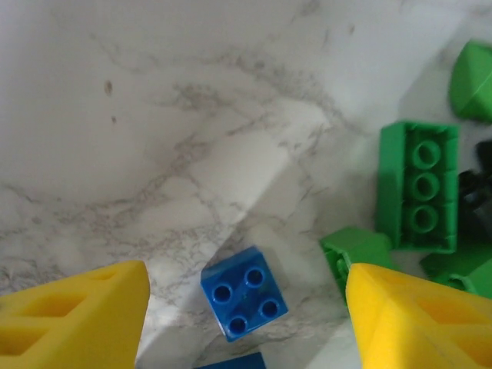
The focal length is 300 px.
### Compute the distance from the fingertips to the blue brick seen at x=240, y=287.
4.5 centimetres

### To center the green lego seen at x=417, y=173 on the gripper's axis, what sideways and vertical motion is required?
right 8.4 centimetres, up 0.3 centimetres

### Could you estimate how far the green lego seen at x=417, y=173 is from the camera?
15.0 centimetres

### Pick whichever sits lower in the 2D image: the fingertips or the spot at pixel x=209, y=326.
the spot at pixel x=209, y=326

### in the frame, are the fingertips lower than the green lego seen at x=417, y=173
yes

